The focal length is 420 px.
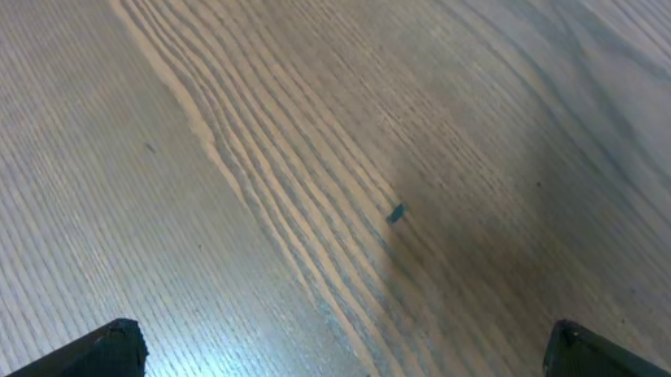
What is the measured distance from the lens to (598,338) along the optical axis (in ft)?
0.256

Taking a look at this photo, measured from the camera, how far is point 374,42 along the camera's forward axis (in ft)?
1.010

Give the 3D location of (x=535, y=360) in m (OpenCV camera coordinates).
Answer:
(0.115, 0.100, 0.240)

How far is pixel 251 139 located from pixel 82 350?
0.218 meters

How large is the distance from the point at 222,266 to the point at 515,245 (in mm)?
182

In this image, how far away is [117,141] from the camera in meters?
0.288

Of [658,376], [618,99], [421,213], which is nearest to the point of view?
[658,376]

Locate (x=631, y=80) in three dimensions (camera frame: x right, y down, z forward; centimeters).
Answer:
(20.7, -7.5, 29.2)

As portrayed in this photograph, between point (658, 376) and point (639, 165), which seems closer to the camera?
point (658, 376)

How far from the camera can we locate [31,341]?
9.78 inches

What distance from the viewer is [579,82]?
0.962 ft

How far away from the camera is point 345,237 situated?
26.4 centimetres

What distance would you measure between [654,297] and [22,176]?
41.0 cm

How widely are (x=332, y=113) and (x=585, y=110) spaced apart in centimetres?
17.3

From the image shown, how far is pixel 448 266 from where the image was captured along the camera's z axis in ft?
0.845

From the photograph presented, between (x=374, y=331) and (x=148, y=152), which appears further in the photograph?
(x=148, y=152)

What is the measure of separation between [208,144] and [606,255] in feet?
0.869

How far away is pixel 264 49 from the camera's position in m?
0.308

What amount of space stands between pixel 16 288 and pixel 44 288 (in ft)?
0.060

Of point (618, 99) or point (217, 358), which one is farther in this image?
point (618, 99)

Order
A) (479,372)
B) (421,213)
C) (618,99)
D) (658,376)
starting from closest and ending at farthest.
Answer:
(658,376)
(479,372)
(421,213)
(618,99)

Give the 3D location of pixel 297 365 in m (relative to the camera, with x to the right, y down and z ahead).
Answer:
(-0.022, 0.103, 0.242)

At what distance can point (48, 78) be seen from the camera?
30.4 centimetres
